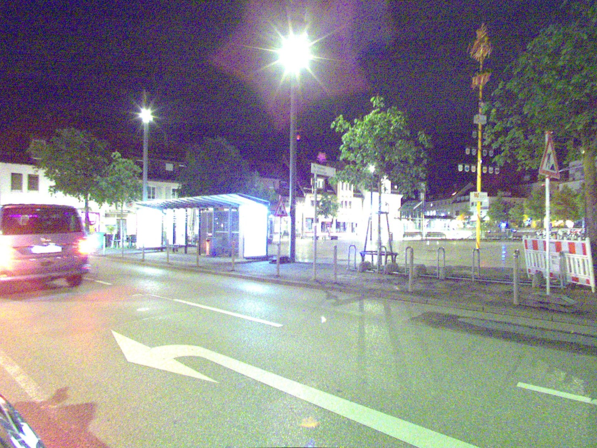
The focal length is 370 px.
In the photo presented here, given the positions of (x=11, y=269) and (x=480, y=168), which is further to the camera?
(x=480, y=168)

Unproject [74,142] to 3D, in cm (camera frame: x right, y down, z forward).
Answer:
(-1573, -555, 2610)

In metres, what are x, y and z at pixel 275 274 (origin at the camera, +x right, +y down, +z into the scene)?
(-0.66, 1.44, 10.90)

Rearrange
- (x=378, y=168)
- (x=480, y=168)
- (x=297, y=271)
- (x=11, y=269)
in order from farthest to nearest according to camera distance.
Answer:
1. (x=480, y=168)
2. (x=378, y=168)
3. (x=297, y=271)
4. (x=11, y=269)

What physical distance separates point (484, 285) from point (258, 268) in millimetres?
6878

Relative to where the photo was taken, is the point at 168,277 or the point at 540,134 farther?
the point at 168,277

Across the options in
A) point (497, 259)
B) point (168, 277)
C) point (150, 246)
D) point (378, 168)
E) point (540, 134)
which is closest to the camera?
point (540, 134)

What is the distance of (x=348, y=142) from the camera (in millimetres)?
11716

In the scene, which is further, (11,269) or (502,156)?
(502,156)

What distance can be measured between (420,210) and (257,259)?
3683 cm

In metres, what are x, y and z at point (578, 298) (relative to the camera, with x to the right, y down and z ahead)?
(4.59, 1.19, 6.11)

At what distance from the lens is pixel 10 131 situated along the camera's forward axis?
114 ft

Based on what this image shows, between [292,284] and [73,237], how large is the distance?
5.03m

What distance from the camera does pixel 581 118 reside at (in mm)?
7823

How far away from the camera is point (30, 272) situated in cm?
737

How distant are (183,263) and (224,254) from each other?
3.77m

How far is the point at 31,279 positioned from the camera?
24.0 ft

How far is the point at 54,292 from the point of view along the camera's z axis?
8.35 meters

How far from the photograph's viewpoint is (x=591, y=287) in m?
7.91

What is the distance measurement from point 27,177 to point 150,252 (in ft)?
69.5

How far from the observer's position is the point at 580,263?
8007 millimetres

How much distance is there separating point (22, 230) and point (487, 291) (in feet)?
31.2

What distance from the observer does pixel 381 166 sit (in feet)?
38.2
